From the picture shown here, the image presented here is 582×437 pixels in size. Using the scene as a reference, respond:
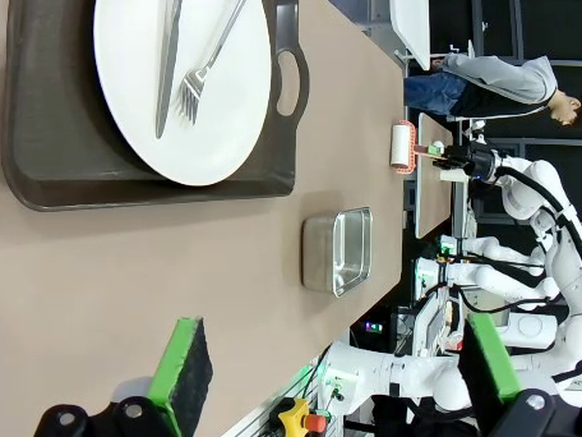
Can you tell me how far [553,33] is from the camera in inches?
153.06

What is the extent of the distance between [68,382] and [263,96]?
35.4 centimetres

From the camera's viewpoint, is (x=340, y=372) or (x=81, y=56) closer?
(x=81, y=56)

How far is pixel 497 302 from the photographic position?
223.2 centimetres

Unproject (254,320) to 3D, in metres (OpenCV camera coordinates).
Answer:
(-0.046, 0.125, 0.561)

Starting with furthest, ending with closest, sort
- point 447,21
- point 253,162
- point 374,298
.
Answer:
point 447,21 → point 374,298 → point 253,162

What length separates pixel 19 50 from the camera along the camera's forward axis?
0.258 meters

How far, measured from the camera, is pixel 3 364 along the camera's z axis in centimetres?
26.1

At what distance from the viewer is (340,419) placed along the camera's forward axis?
4.267ft

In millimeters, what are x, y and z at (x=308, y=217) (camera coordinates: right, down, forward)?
(25, -1, 687)

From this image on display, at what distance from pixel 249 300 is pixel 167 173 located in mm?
225

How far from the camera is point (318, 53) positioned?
68.7 centimetres

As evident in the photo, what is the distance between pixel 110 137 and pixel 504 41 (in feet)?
15.657

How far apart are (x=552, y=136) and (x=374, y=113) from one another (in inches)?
159.33

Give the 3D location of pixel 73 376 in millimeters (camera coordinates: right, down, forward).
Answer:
(-168, 121, 316)

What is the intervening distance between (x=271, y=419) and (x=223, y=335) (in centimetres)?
50.8

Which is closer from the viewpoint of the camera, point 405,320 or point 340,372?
point 340,372

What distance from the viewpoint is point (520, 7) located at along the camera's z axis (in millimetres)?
3980

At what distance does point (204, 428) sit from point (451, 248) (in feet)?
8.155

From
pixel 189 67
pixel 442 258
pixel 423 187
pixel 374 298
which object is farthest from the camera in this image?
pixel 442 258

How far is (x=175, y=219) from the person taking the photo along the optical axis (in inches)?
16.70

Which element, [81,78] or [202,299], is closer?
[81,78]

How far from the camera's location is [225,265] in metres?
0.501
